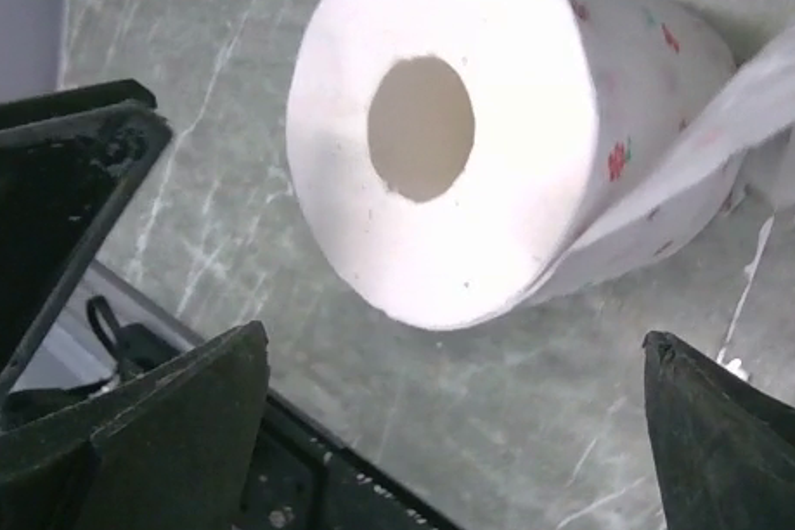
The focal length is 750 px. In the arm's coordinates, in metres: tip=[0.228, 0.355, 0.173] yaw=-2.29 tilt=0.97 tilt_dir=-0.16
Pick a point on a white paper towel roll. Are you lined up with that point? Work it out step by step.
White paper towel roll: at (504, 82)
Going straight down, the gripper lands at: (730, 267)
Offset right in the picture ≈ -0.016 m
Offset up in the picture ≈ 0.056 m
Picture right, in the arm's axes = (cos(yaw), sin(yaw)) = (cos(-2.29), sin(-2.29)) = (-0.659, -0.752)
Picture up, in the arm's axes = (-sin(yaw), cos(yaw)) = (0.752, -0.659)
Move = offset right * picture right + offset up * picture up = -0.016 * (-0.659, -0.752) + 0.056 * (0.752, -0.659) = (0.053, -0.025) m
Target = tip + move = (0.228, 0.355) + (0.053, -0.025) = (0.281, 0.330) m
Length of the move = sqrt(0.053^2 + (-0.025)^2) = 0.059 m
Lined up (within 0.02 m)? 0.059 >= 0.02, so no
